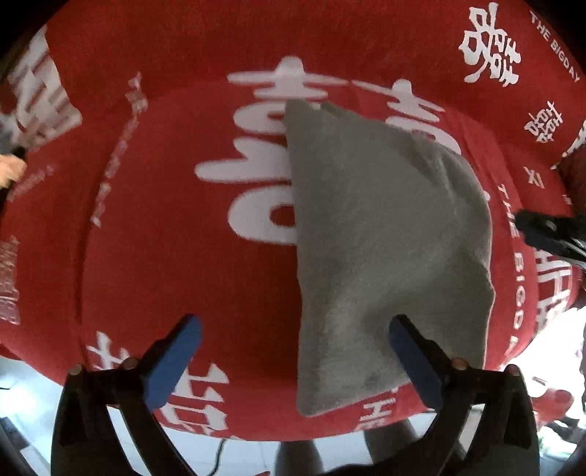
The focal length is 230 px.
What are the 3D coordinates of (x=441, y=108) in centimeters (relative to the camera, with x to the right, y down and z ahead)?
(27.3, -26.8, 29.2)

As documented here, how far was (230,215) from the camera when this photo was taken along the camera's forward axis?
0.212 meters

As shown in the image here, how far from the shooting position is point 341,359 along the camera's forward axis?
0.481 feet

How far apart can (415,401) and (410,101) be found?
44.1 centimetres

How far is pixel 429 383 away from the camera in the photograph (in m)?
0.061

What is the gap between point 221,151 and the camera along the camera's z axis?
230 mm

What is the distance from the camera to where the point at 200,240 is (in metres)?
0.208

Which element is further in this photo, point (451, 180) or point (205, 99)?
point (205, 99)

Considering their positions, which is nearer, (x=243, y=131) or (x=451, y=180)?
(x=451, y=180)

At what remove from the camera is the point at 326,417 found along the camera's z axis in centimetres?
18.6

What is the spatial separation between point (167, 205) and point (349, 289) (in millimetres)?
205

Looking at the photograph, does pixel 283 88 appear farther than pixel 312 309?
Yes

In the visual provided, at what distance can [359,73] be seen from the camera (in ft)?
0.918

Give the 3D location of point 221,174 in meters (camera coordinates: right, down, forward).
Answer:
(-0.080, -0.082, 0.222)

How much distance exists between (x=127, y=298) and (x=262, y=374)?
0.170 m

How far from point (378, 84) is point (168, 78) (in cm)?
35.4

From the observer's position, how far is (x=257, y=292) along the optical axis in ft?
0.652

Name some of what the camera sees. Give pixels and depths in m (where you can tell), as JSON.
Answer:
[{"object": "red mat", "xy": [165, 238], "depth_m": 0.209}, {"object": "folded grey cloth", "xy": [388, 242]}]
